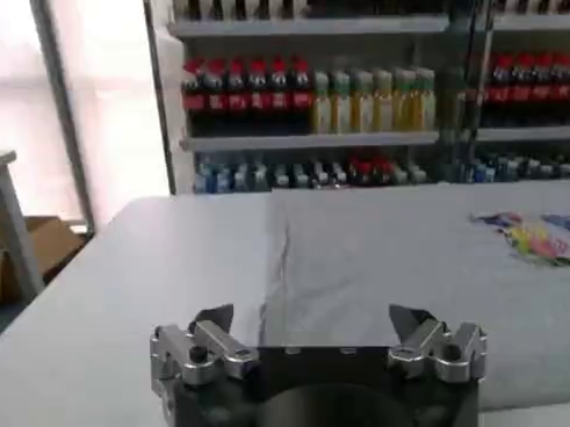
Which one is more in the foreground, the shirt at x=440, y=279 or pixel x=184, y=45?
Looks like the shirt at x=440, y=279.
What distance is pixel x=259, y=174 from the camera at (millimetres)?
About 1361 mm.
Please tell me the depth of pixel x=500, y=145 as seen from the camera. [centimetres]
Around 155.3 cm.
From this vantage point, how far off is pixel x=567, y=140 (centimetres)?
Pixel x=567, y=140 sits about 155.1 cm away.
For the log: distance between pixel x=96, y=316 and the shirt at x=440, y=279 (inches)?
Straight line: 12.5 in.
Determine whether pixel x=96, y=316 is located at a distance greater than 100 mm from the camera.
Yep.
